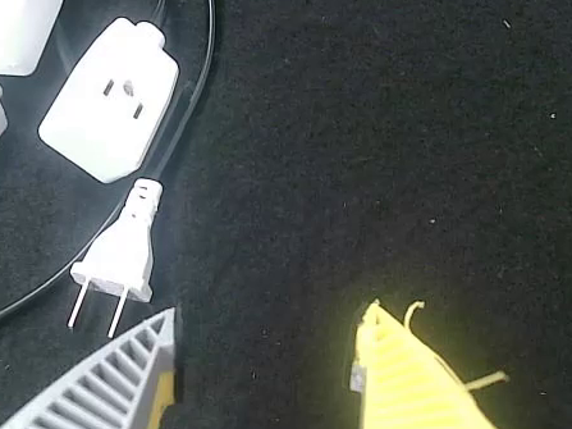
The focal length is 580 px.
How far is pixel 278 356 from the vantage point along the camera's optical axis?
17.5cm

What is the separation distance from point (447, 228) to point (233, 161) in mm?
76

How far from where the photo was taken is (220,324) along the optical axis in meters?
0.177

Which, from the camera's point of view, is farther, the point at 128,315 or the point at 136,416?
the point at 128,315

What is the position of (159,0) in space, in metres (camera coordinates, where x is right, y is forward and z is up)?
(-0.050, 0.228, 0.084)

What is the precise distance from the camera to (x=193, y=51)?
22.7 cm

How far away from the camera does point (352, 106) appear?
221mm

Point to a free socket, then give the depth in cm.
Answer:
(110,100), 18.1 cm

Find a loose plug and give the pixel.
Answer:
(115,270)

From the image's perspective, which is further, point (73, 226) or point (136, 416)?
point (73, 226)

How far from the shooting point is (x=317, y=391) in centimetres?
17.1

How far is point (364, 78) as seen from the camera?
228mm

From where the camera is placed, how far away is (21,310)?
0.570 feet

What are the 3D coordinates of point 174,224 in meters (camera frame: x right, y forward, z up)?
(-0.037, 0.192, -0.003)

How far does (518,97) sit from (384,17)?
61 mm

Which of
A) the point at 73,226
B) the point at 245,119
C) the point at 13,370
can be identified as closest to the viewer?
the point at 13,370

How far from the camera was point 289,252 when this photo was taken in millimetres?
191

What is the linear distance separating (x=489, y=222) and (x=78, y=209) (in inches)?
5.43

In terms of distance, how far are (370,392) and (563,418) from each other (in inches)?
4.04
